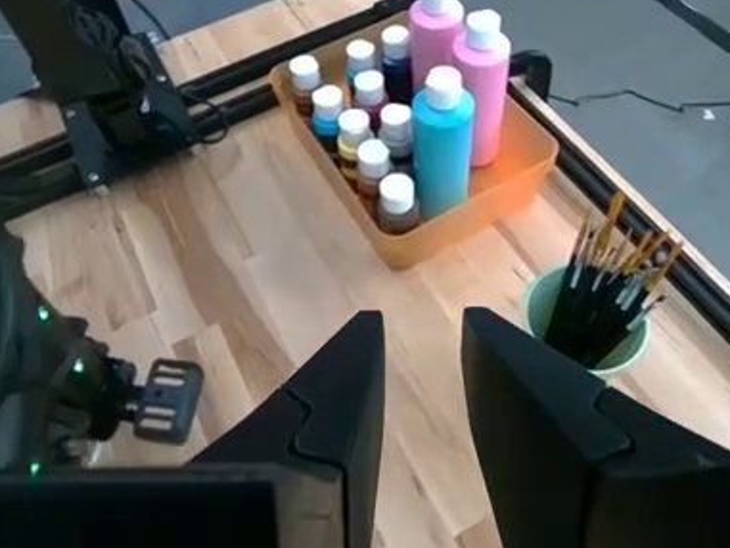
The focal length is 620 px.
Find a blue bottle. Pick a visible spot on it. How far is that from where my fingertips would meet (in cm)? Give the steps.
Where the fingertips would meet: at (430, 330), depth ≈ 10.9 cm
Blue bottle: at (443, 138), depth ≈ 49.6 cm
Forward = object depth - fingertip depth = 49.6 - 10.9 = 38.7 cm
Right of the fingertips ≈ 4.8 cm
Down from the fingertips ≈ -8.7 cm
Straight-line distance = √(forward² + right² + down²) = √(38.7² + 4.8² + (-8.7)²) = 40.0 cm
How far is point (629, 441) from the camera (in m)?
0.061
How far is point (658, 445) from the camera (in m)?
0.060
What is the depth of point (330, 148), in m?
0.588
